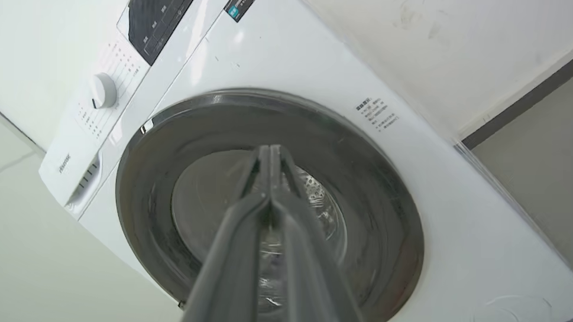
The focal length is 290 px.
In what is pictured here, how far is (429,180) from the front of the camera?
0.406 metres

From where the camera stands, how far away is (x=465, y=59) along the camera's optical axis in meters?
0.862

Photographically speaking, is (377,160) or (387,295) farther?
(387,295)

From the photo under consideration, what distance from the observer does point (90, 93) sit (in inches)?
17.64

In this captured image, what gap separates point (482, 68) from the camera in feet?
2.843

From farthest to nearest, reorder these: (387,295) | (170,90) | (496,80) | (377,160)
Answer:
(496,80)
(387,295)
(170,90)
(377,160)

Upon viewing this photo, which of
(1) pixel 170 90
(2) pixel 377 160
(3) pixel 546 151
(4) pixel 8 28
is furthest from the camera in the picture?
(4) pixel 8 28

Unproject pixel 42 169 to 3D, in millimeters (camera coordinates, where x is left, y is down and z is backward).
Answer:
(493, 18, -548)

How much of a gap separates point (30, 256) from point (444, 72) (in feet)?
5.082

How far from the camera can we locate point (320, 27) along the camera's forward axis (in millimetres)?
334

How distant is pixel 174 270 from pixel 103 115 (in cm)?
31.6

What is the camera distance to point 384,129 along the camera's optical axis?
38.1 centimetres

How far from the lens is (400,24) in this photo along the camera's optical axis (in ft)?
2.773

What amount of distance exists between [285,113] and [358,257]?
10.37 inches

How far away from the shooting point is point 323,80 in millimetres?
363

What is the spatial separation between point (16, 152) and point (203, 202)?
130.5 centimetres

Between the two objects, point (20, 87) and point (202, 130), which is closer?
point (202, 130)

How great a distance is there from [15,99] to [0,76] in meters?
0.124

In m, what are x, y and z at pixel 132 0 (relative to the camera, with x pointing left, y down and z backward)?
(0.217, -0.226, -0.377)

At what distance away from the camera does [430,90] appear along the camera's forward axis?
917 millimetres

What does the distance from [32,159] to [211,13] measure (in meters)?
1.434

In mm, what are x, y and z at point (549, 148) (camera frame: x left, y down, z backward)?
(-665, -33, -762)

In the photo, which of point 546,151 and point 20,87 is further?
point 20,87
